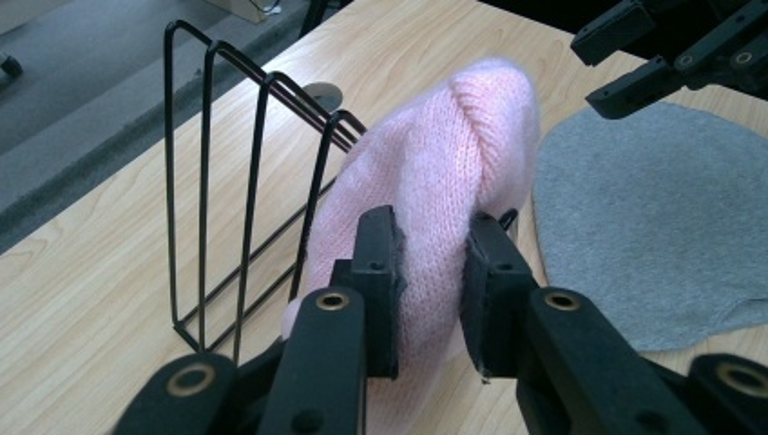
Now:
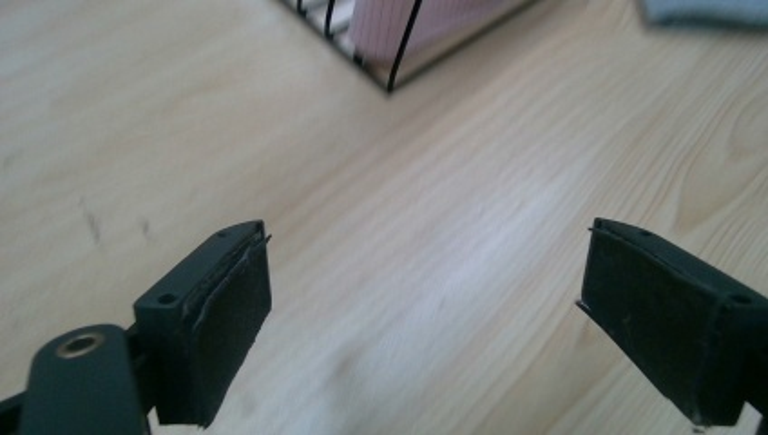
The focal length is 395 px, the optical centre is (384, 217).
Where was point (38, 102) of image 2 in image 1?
out of view
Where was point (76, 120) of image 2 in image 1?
out of view
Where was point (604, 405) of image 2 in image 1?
out of view
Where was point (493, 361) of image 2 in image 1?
out of view
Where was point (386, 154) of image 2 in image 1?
out of view
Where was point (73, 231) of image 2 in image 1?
out of view
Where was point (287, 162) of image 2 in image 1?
out of view
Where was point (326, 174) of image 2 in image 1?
out of view
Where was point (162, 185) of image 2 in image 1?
out of view
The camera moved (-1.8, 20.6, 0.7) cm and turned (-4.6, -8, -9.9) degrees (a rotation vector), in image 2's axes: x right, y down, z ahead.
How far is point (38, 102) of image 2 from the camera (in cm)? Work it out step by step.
Same point in image 1: out of view, so can't triangulate
Estimated depth ≈ 23.6 cm
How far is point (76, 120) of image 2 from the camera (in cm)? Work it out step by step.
Same point in image 1: out of view, so can't triangulate
Estimated depth ≈ 22.7 cm
